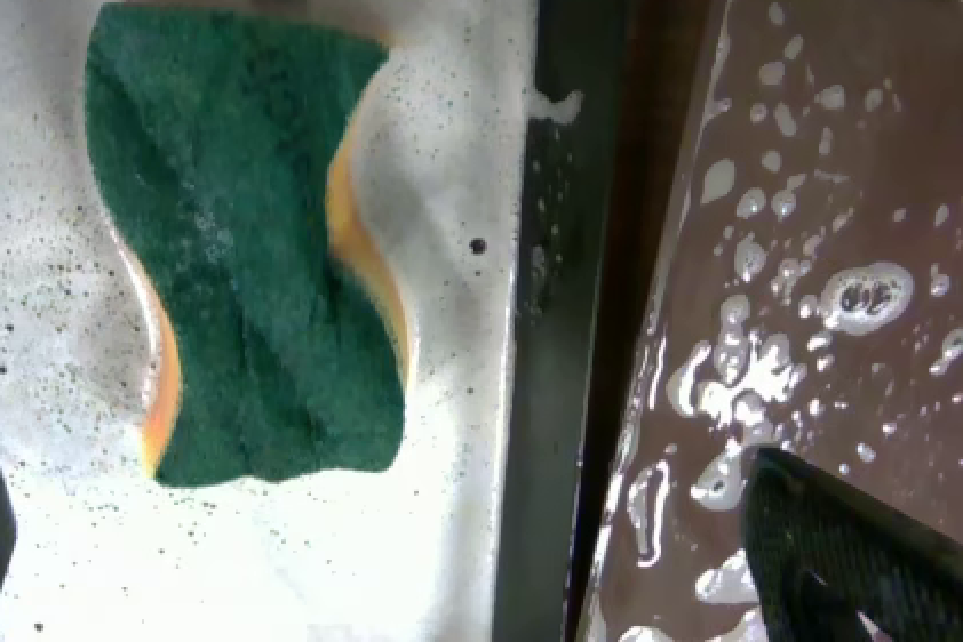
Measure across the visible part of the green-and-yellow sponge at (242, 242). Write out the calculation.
Actual span ≈ 11.3 cm
Edges: (230, 12), (256, 475)
Apparent span = √((256 − 230)² + (475 − 12)²) = 464 px
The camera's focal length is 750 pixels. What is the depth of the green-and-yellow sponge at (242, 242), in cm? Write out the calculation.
Depth = focal length × actual span / apparent span = 750 × 11.3 / 464 = 18.3 cm
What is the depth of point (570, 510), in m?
0.244
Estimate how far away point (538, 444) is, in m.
0.235
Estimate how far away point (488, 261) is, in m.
0.216
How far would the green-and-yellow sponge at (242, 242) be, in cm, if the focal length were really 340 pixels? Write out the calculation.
Depth = focal length × actual span / apparent span = 340 × 11.3 / 464 = 8.3 cm
